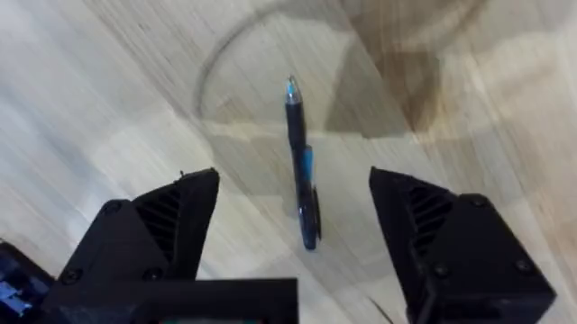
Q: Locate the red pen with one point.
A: The camera can't see the red pen from here.
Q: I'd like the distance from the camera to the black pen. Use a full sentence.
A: The z-distance from the camera to the black pen is 24.7 cm.
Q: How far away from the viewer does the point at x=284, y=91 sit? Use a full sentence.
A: The distance from the camera to the point at x=284, y=91 is 22.7 cm.
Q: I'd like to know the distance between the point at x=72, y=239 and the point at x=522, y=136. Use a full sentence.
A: A straight line from the point at x=72, y=239 to the point at x=522, y=136 would be 38.9 cm long.
